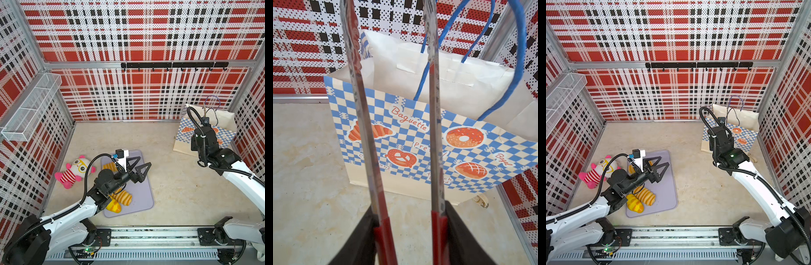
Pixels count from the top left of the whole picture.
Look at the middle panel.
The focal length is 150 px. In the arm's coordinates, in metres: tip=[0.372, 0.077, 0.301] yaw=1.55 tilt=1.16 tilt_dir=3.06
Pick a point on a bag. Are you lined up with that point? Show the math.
Bag: at (423, 149)
Spot straight below the gripper: (390, 245)
Offset right in the image ≈ 0.033 m
Offset up in the image ≈ 0.092 m
Image right, in the arm's axes = (cos(yaw), sin(yaw)) = (cos(1.55), sin(1.55)) = (0.021, 1.000)
Image up, in the arm's axes = (-sin(yaw), cos(yaw)) = (-1.000, 0.021)
Move = offset right × image right + offset up × image up = 0.033 × (0.021, 1.000) + 0.092 × (-1.000, 0.021) = (-0.091, 0.035) m
New position = tip + move = (0.372, 0.077) + (-0.091, 0.035) = (0.281, 0.112) m
Length of the move = √((-0.091)² + 0.035²) = 0.097 m
Lined up (within 0.02 m)? 0.097 ≥ 0.02, so no
